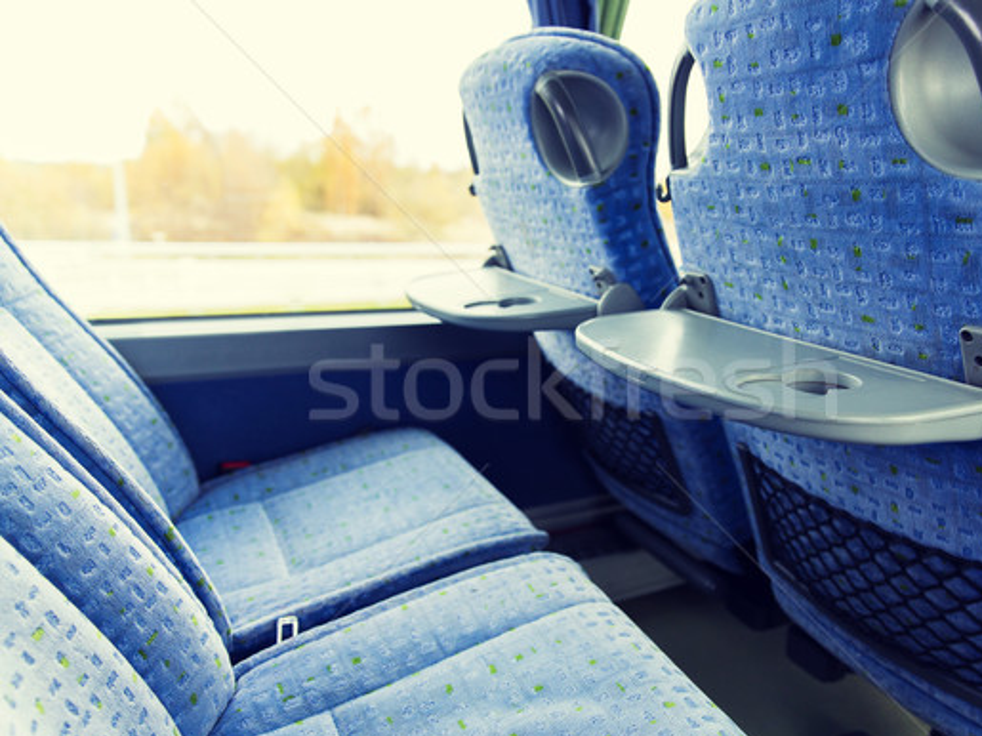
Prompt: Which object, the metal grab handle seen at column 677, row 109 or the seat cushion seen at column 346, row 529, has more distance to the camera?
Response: The seat cushion

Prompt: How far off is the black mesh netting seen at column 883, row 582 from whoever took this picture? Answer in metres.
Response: 1.0 m

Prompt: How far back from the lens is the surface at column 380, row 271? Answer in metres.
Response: 1.8 m

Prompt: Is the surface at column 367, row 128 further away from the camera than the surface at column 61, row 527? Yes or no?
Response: Yes

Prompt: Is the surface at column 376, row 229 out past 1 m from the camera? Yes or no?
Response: Yes

